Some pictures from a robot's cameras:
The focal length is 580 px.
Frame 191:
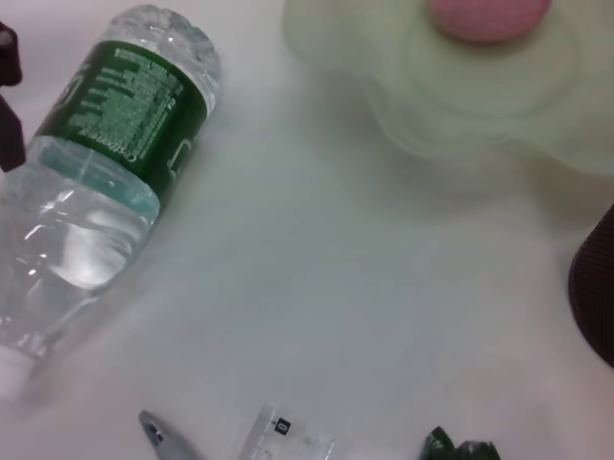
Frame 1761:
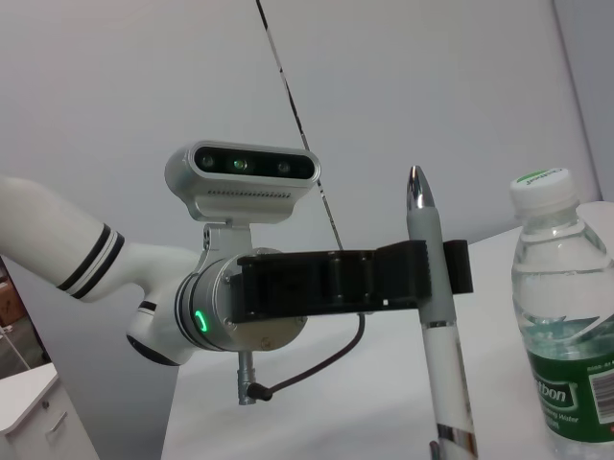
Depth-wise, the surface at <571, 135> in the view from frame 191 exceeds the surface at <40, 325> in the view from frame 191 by fifty-two millimetres.
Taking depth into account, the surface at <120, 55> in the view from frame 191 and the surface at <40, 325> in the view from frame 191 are one hundred sixteen millimetres apart.
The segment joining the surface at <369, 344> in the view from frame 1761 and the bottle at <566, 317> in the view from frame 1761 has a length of two hundred ninety-nine millimetres.
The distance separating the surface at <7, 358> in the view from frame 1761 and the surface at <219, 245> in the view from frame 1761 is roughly two thousand three hundred millimetres.
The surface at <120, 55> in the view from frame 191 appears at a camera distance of two hundred fifty millimetres.
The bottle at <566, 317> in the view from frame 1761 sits three hundred eleven millimetres from the camera.
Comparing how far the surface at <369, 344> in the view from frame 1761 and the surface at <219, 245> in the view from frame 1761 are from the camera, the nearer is the surface at <219, 245> in the view from frame 1761.
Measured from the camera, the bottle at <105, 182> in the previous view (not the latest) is two hundred thirty-five millimetres away.
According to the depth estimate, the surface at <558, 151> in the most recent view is seven hundred eighty-three millimetres from the camera.
